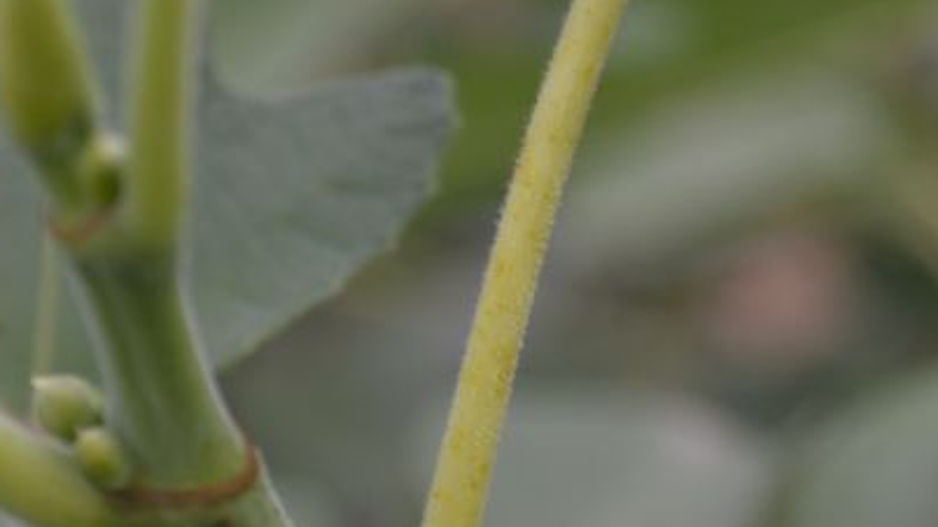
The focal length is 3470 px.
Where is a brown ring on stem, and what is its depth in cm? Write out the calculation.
Pixel: (192, 493)
Edges: (108, 497), (257, 476)
Size in pixels = √((257 - 108)² + (497 - 476)²) = 150 px
Actual size ≈ 1.1 cm
Distance from the camera = focal length · actual size / size in pixels = 3470 · 1.1 / 150 = 25.4 cm
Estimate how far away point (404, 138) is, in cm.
35.5
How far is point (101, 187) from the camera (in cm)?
24.7
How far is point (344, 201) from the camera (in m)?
0.357
